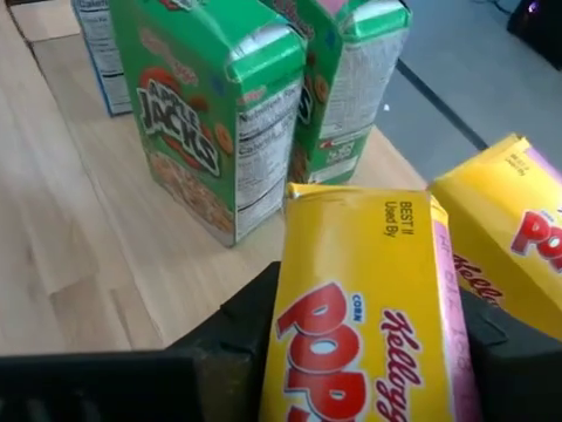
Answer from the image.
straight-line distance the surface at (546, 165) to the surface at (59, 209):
0.41 m
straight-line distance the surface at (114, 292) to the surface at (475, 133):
1.83 m
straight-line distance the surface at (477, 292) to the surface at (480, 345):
0.06 m
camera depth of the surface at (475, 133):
1.75 m
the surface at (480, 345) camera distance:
0.06 m
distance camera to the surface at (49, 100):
0.47 m
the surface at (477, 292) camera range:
0.11 m
